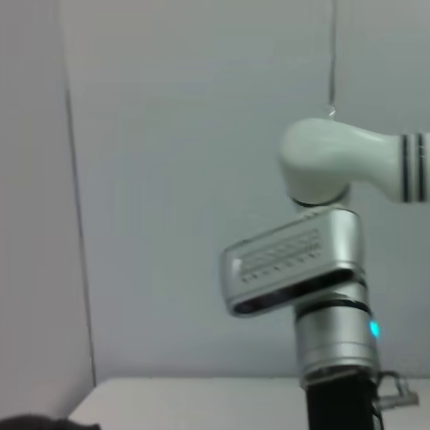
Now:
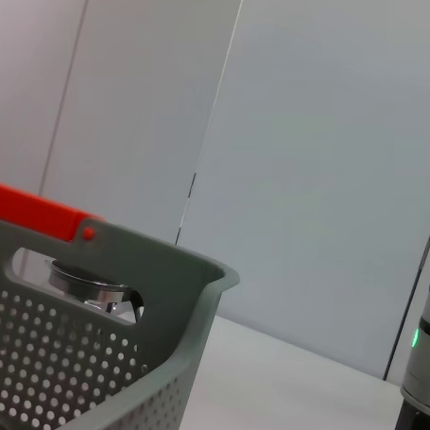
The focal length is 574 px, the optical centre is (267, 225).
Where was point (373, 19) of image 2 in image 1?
[203, 40]
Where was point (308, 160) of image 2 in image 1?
[192, 198]
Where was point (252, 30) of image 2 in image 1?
[85, 86]
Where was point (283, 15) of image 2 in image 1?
[111, 61]
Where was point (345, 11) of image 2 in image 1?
[172, 40]
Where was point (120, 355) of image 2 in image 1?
out of view
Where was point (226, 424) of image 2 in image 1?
out of view
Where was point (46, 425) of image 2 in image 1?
out of view
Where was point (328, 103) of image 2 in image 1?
[190, 137]
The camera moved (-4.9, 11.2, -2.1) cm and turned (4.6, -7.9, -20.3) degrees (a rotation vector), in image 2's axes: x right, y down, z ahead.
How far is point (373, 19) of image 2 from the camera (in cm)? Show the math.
In image 1: (203, 40)
Lens distortion: small
Without the rotation = (203, 40) rotated by (-4.6, 7.9, 20.3) degrees = (340, 92)
Disparity in y = 92 - 19 = 73 px
Pixels from centre = 92 - 225 = -133 px
Depth = (focal length * move down - pixels from centre * move ahead) / disparity = (574 * 11.2 - (-133) * (-2.1)) / 73 = (6428.8 - 279.3) / 73 = 6149.5 / 73 = 84.2 cm
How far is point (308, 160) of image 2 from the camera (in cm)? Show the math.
In image 1: (192, 198)
Lens distortion: small
Without the rotation = (192, 198) rotated by (-4.6, 7.9, 20.3) degrees = (276, 233)
Disparity in y = 233 - 160 = 73 px
Pixels from centre = 233 - 225 = 8 px
Depth = (focal length * move down - pixels from centre * move ahead) / disparity = (574 * 11.2 - 8 * (-2.1)) / 73 = (6428.8 - (-16.8)) / 73 = 6445.6 / 73 = 88.3 cm
